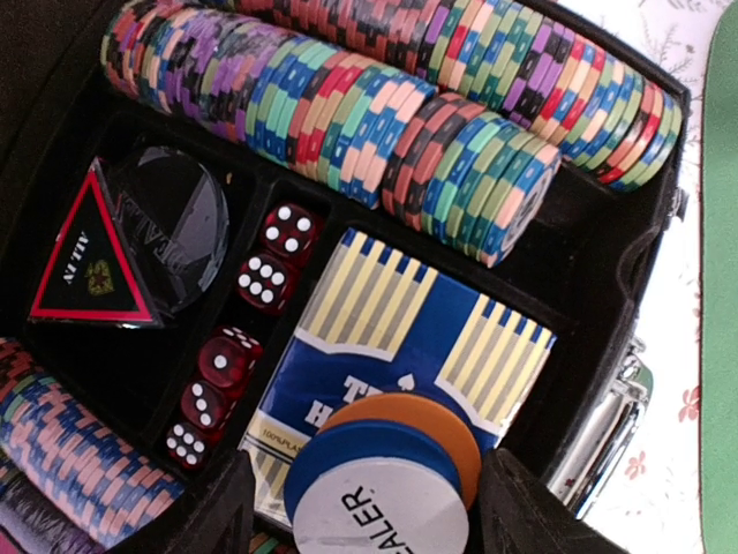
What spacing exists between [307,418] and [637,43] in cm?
20.8

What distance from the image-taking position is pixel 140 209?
0.123 m

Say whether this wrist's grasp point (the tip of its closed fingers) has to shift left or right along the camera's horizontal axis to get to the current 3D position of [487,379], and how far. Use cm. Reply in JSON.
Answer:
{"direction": "right", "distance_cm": 3.2}

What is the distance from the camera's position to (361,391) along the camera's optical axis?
100 millimetres

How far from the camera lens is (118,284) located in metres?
0.109

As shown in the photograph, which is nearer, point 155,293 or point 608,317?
point 608,317

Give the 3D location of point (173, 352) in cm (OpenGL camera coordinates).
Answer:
(-6.2, -2.6, -11.5)

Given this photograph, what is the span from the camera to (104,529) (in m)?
0.083

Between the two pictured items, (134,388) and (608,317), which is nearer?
(608,317)

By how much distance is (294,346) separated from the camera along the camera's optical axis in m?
0.102

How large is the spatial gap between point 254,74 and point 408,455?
103 mm

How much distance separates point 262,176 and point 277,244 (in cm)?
2.1

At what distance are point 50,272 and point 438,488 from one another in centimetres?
14.5

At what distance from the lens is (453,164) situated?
8.9cm

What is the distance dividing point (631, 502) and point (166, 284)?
200 millimetres

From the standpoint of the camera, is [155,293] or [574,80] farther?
[155,293]

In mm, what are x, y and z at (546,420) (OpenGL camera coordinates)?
(49, -40, -94)

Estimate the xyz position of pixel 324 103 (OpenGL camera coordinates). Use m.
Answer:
(-0.010, 0.041, -0.090)

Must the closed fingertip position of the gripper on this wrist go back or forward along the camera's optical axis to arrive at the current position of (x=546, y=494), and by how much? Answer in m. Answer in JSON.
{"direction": "back", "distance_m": 0.028}

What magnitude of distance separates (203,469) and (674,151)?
0.178 metres

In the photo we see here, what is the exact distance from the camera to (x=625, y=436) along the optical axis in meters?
0.114

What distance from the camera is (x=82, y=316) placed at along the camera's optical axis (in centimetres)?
10.9

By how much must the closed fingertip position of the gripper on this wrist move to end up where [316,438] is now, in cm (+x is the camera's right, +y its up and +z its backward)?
(-1.3, 0.9, -0.1)

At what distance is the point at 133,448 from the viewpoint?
4.19 inches

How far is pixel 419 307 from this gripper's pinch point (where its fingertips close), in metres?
0.045
